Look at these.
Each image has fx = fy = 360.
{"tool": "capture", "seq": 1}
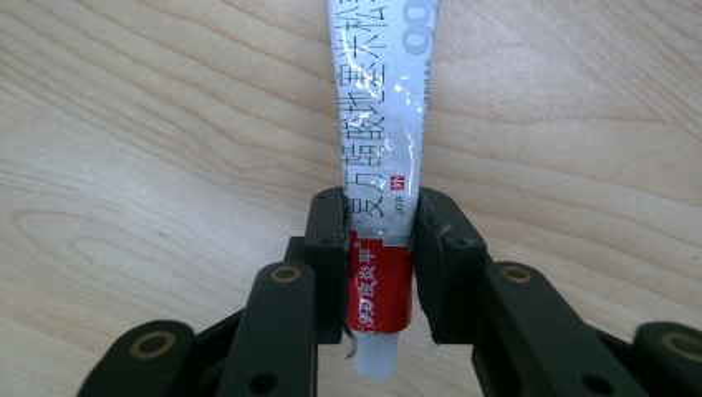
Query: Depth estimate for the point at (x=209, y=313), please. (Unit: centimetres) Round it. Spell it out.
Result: fourteen centimetres
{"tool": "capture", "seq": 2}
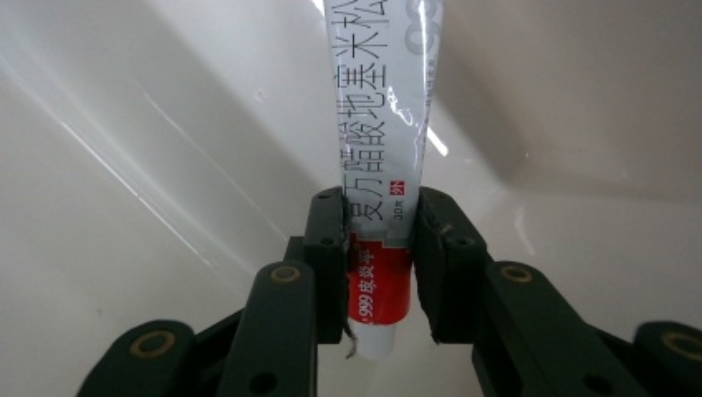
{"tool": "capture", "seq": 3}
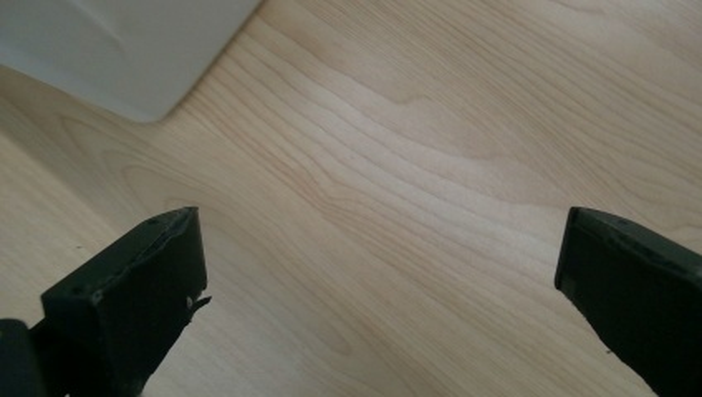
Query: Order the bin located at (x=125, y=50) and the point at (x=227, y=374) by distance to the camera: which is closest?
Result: the bin located at (x=125, y=50)
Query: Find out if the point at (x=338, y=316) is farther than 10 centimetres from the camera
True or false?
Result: true
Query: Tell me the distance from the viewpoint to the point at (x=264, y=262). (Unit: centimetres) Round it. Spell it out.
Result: nineteen centimetres
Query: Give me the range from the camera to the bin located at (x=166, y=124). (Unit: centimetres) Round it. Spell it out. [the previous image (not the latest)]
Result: sixteen centimetres
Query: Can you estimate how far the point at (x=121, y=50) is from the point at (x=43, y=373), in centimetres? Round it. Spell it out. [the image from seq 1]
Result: fourteen centimetres
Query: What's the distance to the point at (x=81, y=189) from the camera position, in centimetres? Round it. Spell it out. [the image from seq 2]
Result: sixteen centimetres
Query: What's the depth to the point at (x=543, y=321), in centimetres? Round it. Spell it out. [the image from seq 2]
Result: six centimetres
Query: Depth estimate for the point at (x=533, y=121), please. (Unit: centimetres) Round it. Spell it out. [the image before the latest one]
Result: sixteen centimetres
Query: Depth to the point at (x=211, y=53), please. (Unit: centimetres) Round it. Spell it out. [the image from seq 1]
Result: eleven centimetres
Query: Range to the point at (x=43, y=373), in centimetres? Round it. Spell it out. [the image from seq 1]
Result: fifteen centimetres
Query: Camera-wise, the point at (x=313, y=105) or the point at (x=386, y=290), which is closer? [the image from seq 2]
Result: the point at (x=386, y=290)
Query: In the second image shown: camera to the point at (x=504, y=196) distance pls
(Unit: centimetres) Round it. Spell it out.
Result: seventeen centimetres
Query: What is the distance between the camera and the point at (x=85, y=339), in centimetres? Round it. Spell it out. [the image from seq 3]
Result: six centimetres
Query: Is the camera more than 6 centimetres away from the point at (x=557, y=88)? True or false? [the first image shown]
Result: true
